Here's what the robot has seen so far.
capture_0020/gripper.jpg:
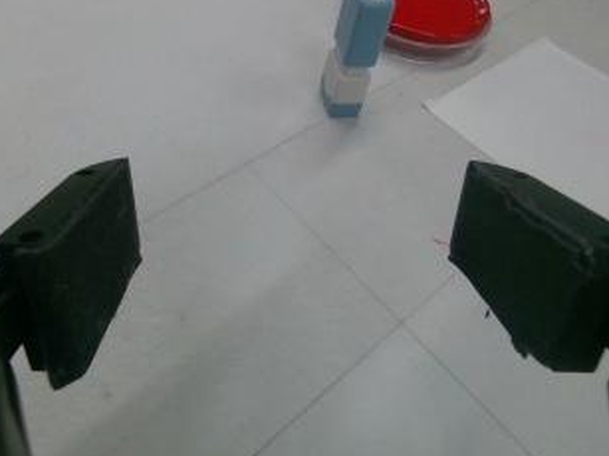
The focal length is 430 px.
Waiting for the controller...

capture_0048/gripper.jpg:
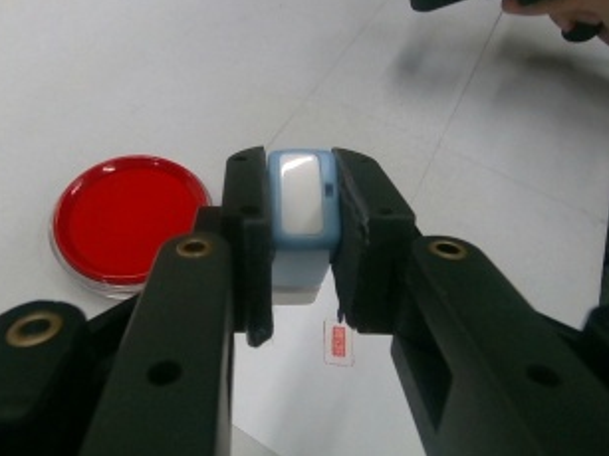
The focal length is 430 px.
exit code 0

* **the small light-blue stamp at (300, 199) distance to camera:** 10.2 centimetres.
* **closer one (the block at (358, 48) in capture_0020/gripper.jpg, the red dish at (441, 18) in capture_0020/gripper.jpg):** The block.
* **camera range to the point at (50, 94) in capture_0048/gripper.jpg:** 26.1 centimetres.
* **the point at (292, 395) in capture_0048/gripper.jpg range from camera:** 18.8 centimetres.
